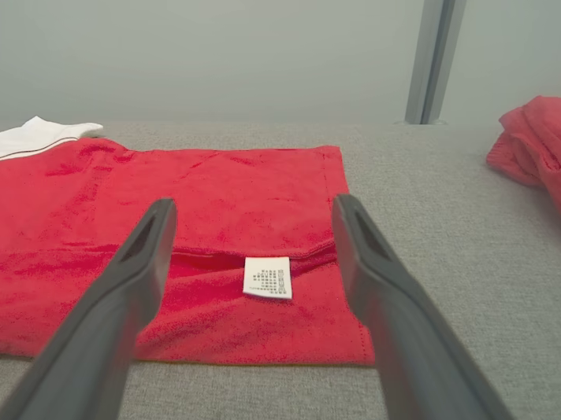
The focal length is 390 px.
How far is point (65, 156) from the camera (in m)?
0.355
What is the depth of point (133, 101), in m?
0.801
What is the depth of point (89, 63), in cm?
76.7
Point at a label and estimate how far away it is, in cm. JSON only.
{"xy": [267, 278], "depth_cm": 21.6}
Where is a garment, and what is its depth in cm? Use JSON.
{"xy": [99, 229], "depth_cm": 27.9}
